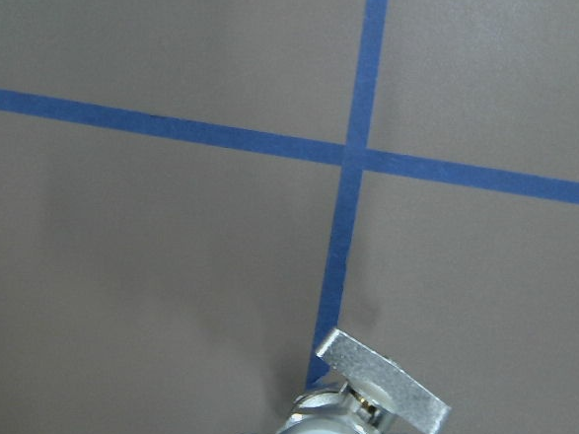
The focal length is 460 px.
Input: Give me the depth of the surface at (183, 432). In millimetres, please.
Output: ~218 mm
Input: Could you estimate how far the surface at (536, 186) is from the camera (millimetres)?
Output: ~212 mm
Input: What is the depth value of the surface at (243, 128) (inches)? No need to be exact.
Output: ~8 in
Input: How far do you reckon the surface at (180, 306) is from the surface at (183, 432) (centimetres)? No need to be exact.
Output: ~6 cm
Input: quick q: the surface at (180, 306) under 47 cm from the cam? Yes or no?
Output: Yes
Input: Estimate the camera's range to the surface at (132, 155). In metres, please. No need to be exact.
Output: ~0.22 m
